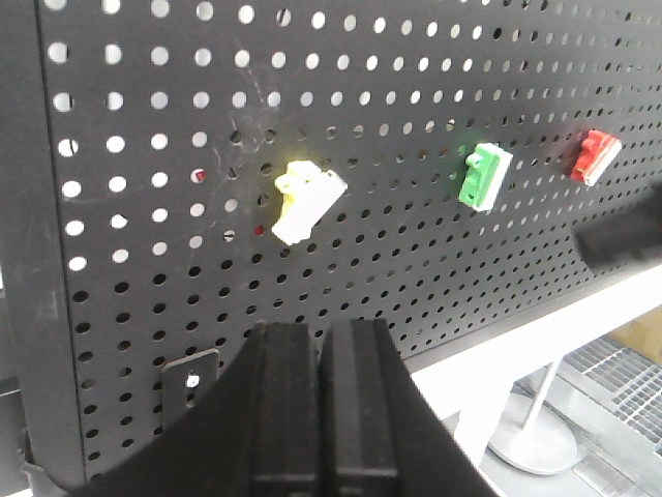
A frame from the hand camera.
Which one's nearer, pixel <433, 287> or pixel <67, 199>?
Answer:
Looks like pixel <67, 199>.
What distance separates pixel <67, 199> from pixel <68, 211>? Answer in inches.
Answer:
Somewhere around 0.2 in.
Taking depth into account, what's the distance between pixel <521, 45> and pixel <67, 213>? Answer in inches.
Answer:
Approximately 9.8 in.
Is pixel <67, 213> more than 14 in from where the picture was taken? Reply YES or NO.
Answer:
NO
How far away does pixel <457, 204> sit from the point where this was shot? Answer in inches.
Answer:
12.5 in.
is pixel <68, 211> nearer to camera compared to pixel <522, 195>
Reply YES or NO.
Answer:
YES
